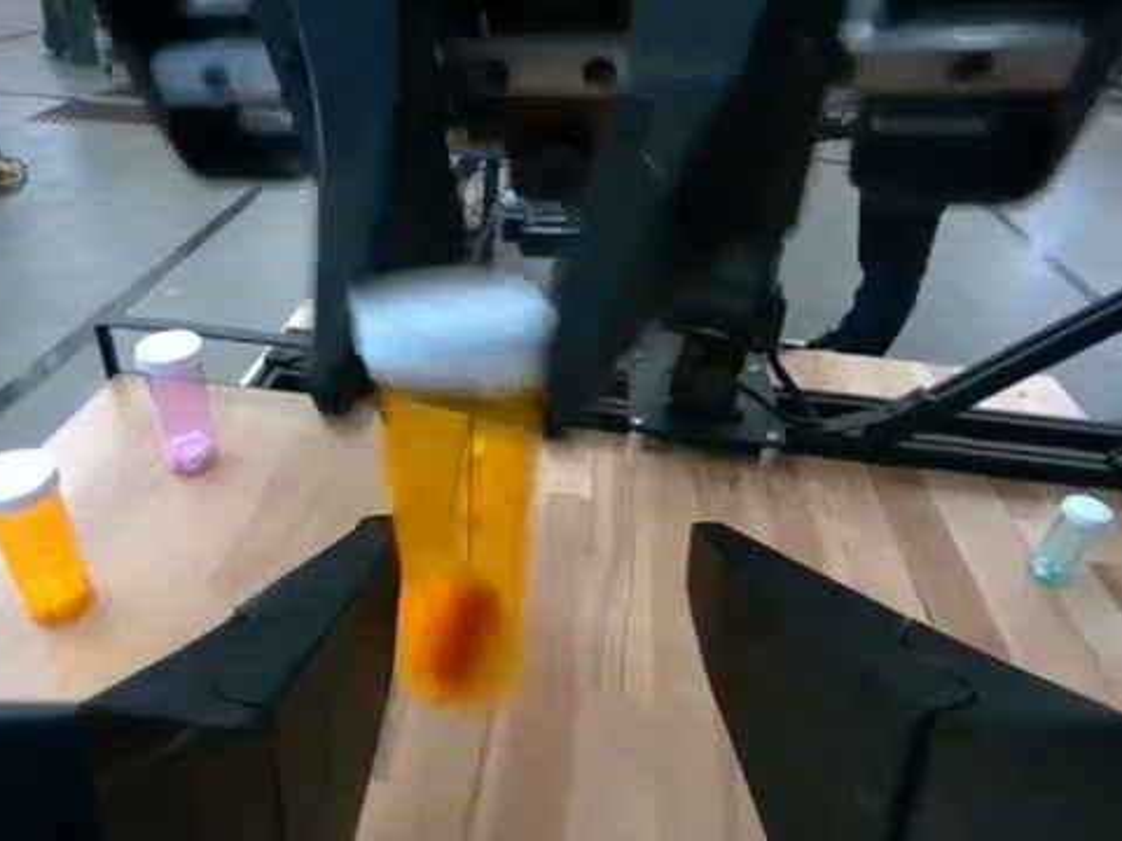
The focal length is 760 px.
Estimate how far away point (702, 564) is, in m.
0.10
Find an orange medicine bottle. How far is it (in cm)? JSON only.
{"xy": [15, 501], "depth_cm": 24.3}
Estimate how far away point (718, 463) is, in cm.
61.2
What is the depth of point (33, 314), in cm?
244.5
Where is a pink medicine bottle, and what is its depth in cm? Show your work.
Position in the image: (167, 353)
Opposite edges: (165, 333), (187, 474)
Span in the image = √((187 - 165)² + (474 - 333)²) = 143 px
Real span ≈ 6.4 cm
Distance = focal length × real span / span in the image = 760 × 6.4 / 143 = 34.0 cm
